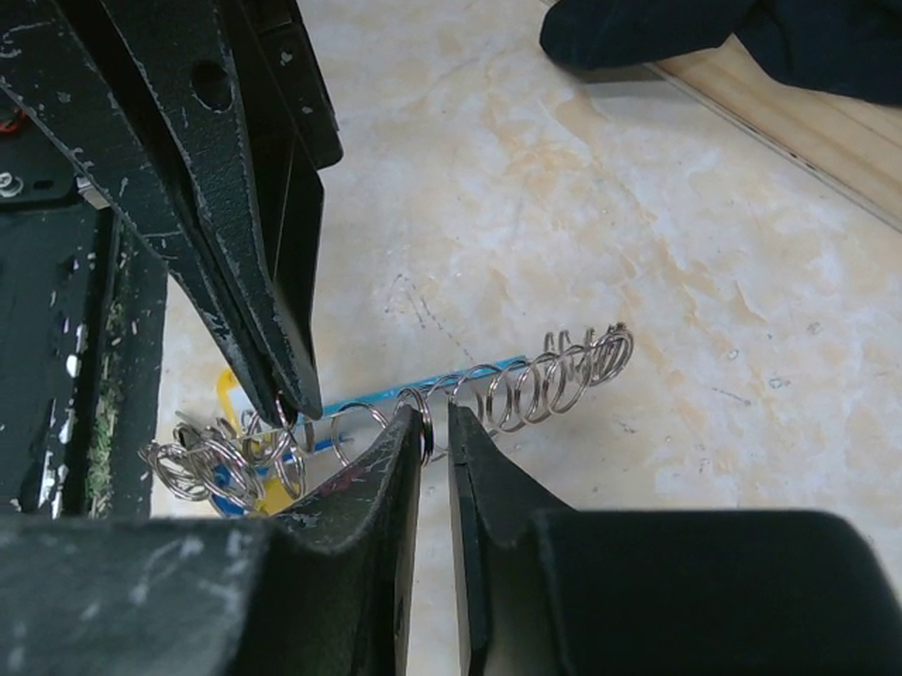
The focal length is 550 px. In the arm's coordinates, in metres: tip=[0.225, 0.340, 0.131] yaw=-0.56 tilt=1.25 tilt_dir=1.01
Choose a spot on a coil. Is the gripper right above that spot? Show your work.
Coil: at (540, 395)
Going straight down, the gripper lands at: (439, 478)
Error right in the image ≈ 0.048 m
Error up in the image ≈ 0.038 m
Image right, in the arm's axes = (cos(yaw), sin(yaw)) = (cos(-0.56), sin(-0.56)) = (0.847, -0.531)
Image up, in the arm's axes = (-sin(yaw), cos(yaw)) = (0.531, 0.847)
Move = error right × image right + error up × image up = 0.048 × (0.847, -0.531) + 0.038 × (0.531, 0.847) = (0.061, 0.007) m
Target = tip + move = (0.225, 0.340) + (0.061, 0.007) = (0.286, 0.347) m
Length of the move = √(0.061² + 0.007²) = 0.061 m
Lined up (within 0.02 m)? 0.061 ≥ 0.02, so no
